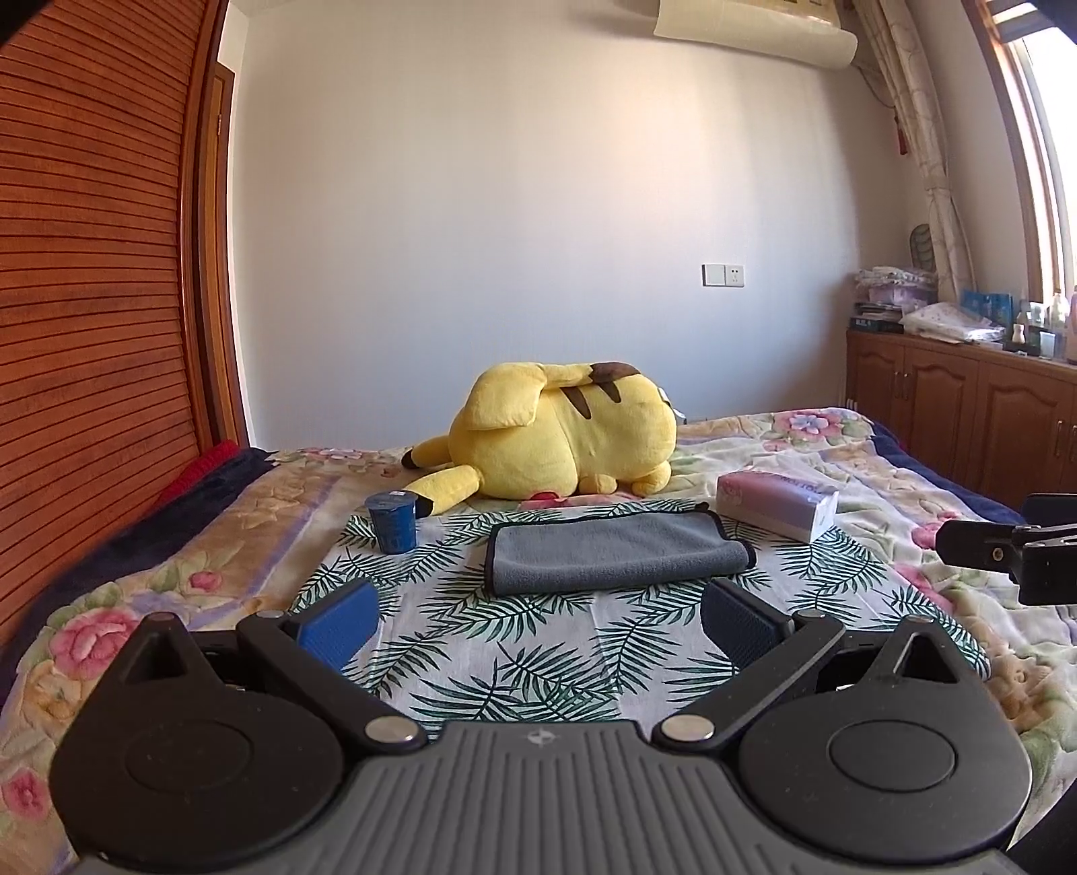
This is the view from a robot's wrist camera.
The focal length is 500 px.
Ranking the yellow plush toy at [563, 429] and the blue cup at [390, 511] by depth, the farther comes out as the yellow plush toy.
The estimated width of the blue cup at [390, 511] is 2.1 inches.
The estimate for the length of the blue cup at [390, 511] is 3.1 inches.
